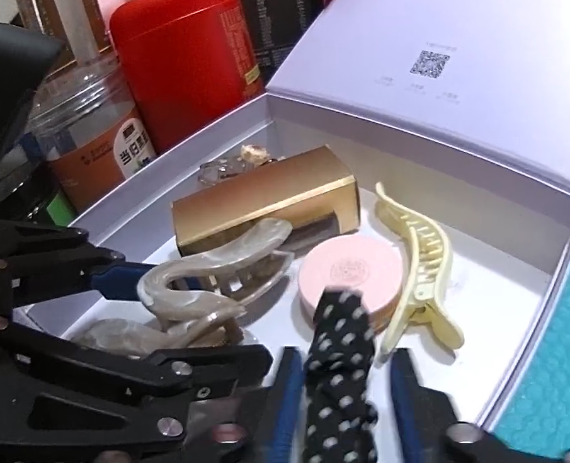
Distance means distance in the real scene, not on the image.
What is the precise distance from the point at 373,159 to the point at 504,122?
8.3 cm

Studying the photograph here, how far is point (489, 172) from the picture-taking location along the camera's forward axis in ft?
0.55

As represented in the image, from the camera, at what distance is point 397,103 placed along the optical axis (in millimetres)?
201

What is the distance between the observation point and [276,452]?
7.6 cm

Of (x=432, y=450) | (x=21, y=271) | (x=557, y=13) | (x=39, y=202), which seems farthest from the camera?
(x=39, y=202)

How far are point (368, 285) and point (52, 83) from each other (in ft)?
0.82

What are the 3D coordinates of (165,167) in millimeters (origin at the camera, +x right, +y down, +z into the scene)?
(-76, -41, 236)

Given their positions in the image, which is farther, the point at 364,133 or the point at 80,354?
the point at 364,133

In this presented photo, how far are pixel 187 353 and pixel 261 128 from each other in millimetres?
188

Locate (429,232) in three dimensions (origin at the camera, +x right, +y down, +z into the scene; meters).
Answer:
(0.073, 0.000, 0.186)

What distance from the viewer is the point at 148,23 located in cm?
22.5

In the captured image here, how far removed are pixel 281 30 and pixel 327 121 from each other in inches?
5.25

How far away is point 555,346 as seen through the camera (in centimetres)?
14.4

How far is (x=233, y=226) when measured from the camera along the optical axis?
196mm

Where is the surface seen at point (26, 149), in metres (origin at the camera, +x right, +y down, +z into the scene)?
(-0.230, -0.073, 0.280)

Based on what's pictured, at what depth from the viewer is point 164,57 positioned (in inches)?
9.46

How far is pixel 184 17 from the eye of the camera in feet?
0.74

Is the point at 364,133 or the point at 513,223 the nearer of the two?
the point at 513,223

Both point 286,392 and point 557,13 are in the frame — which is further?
point 557,13

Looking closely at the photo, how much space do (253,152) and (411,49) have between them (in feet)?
0.39

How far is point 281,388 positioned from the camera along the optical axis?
10.0cm

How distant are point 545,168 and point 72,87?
289mm

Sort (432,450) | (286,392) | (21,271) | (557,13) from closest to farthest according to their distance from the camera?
(432,450) < (286,392) < (21,271) < (557,13)
